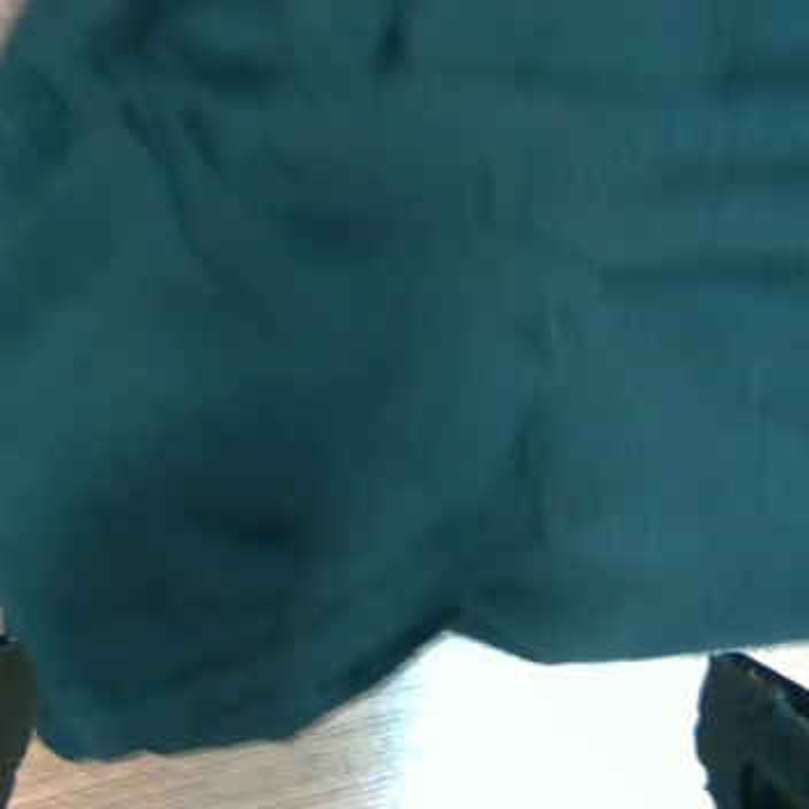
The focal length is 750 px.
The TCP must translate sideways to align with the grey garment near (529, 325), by 0.050 meters to the right.
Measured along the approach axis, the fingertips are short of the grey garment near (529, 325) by 0.152 meters.
